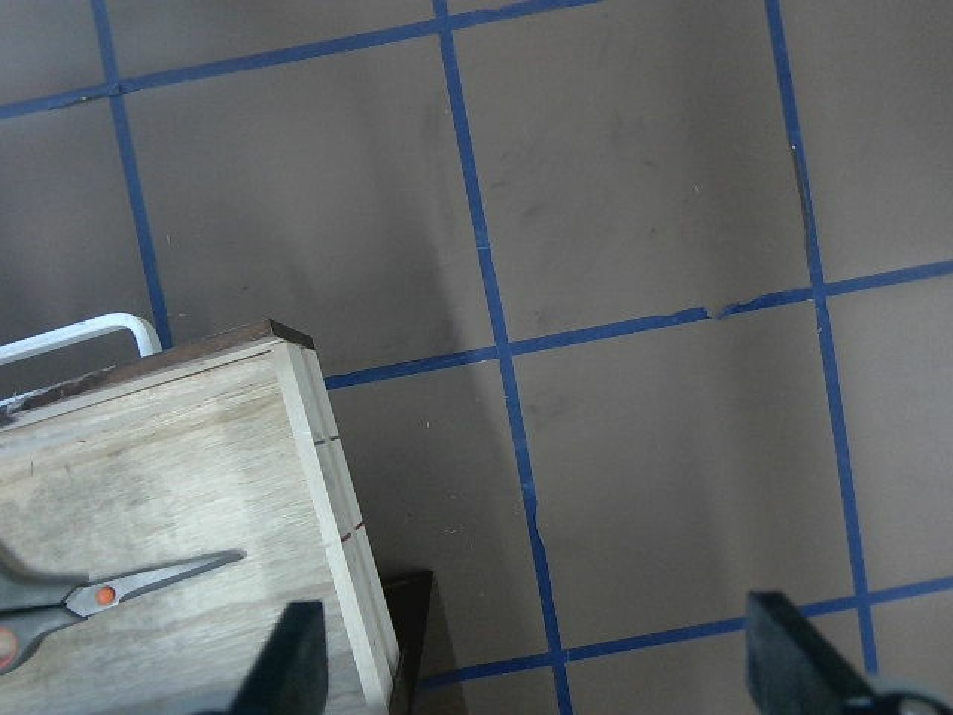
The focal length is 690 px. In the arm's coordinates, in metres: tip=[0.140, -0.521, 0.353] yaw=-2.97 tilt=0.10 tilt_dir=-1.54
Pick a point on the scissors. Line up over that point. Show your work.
Scissors: pixel (37, 607)
Spot straight below the gripper: (494, 434)
Offset right in the image ≈ -0.268 m
Offset up in the image ≈ -0.078 m
Image right, in the arm's axes = (cos(yaw), sin(yaw)) = (cos(-2.97), sin(-2.97)) = (-0.985, -0.171)
Image up, in the arm's axes = (-sin(yaw), cos(yaw)) = (0.171, -0.985)
Move = offset right · image right + offset up · image up = -0.268 · (-0.985, -0.171) + (-0.078) · (0.171, -0.985) = (0.251, 0.123) m
New position = tip + move = (0.140, -0.521) + (0.251, 0.123) = (0.391, -0.398) m
Length of the move = √(0.251² + 0.123²) = 0.280 m
Lined up before the move (within 0.02 m)? 0.280 ≥ 0.02, so no
